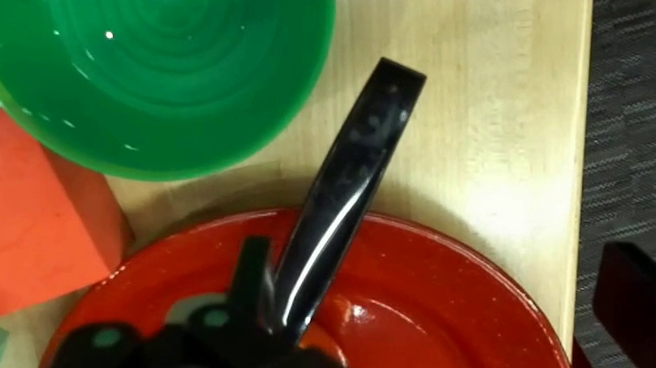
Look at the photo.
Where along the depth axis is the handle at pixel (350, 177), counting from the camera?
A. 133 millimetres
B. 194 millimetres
B.
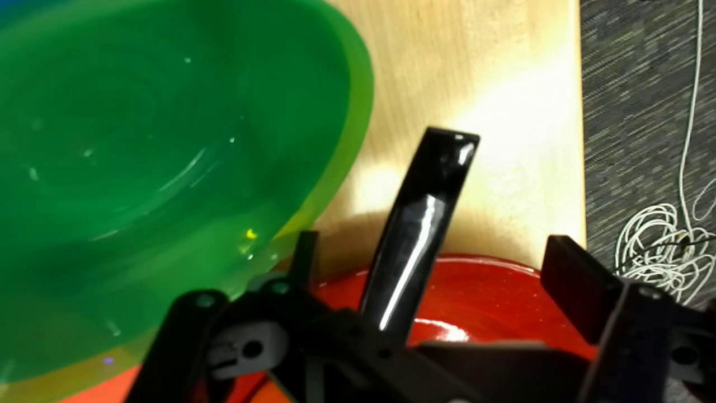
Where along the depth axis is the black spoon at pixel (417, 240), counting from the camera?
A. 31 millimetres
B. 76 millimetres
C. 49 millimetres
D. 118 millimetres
D.
